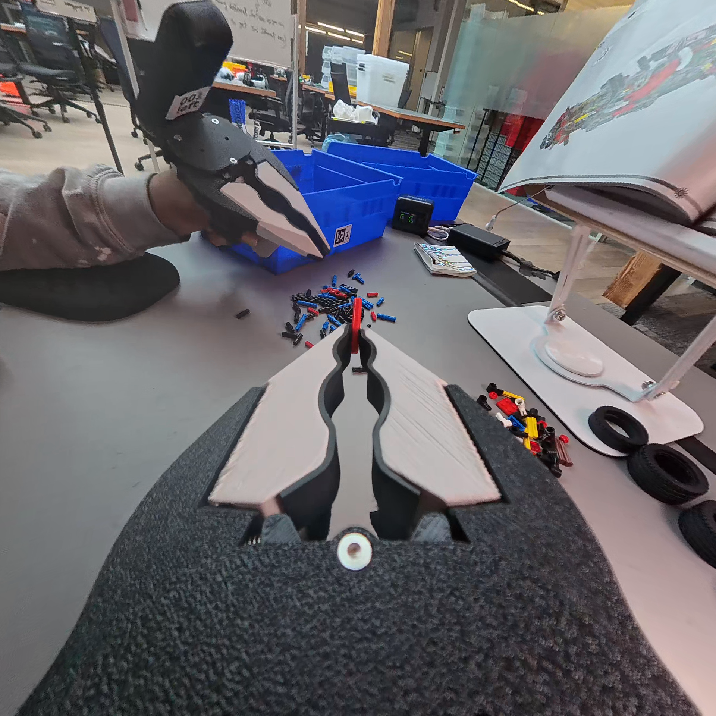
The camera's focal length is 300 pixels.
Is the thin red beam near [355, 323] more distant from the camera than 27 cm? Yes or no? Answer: No
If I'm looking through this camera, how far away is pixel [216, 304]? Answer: About 34.6 cm
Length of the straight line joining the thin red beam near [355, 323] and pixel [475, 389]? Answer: About 20.8 cm
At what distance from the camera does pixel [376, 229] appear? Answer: About 54.6 cm
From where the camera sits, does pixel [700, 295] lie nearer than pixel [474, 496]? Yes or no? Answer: No
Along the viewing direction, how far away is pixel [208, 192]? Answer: About 25.2 cm
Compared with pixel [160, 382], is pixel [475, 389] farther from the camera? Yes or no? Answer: Yes
